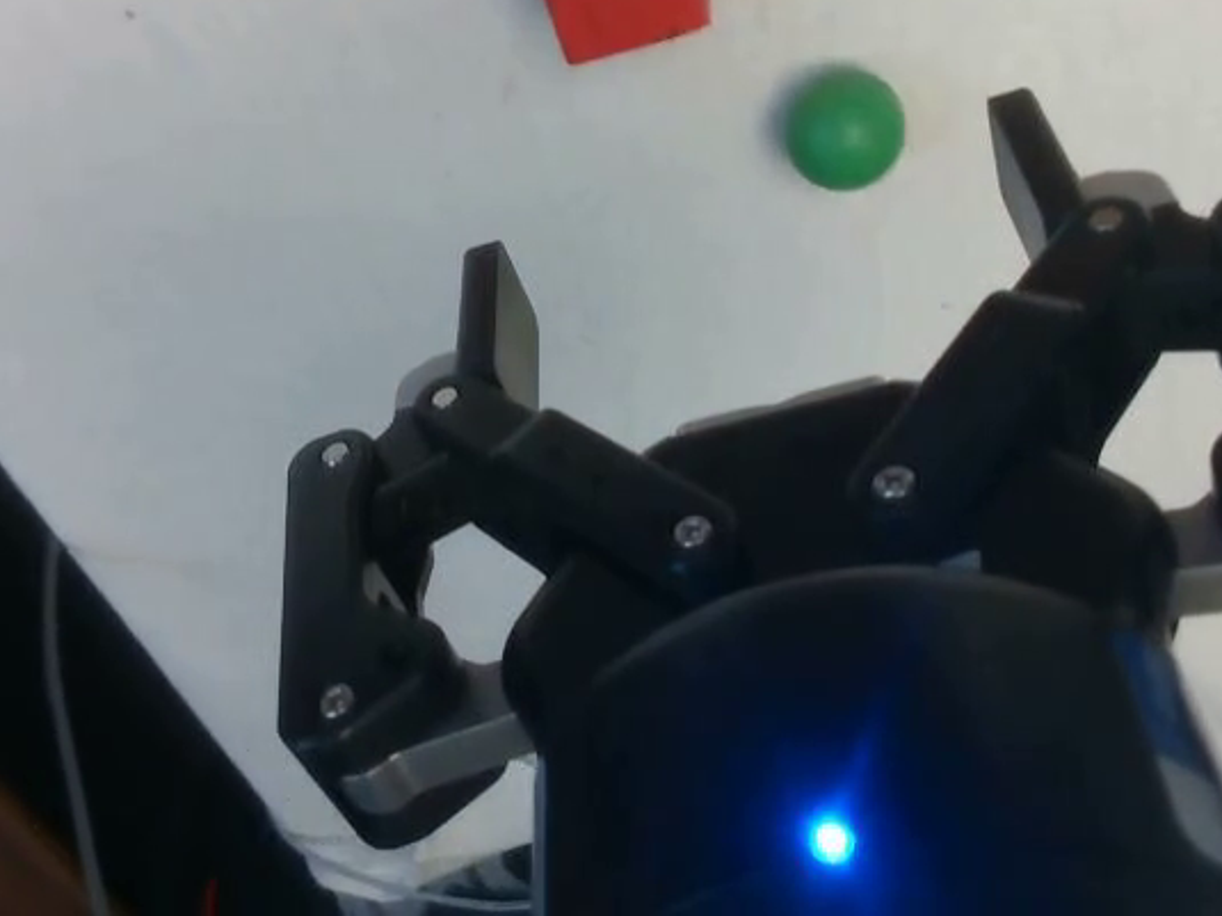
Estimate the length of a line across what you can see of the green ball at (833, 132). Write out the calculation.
True size ≈ 4.3 cm
Endpoints: (796, 170), (885, 81)
Apparent size = sqrt((885 - 796)^2 + (170 - 81)^2) = 126 px
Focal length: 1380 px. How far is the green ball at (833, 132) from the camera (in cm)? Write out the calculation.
Distance = focal length * true size / apparent size = 1380 * 4.3 / 126 = 47.1 cm
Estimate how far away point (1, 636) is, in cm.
103.3
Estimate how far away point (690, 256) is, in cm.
57.5
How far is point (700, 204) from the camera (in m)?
0.557
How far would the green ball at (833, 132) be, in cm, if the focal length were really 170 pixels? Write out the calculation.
Distance = focal length * true size / apparent size = 170 * 4.3 / 126 = 5.8 cm
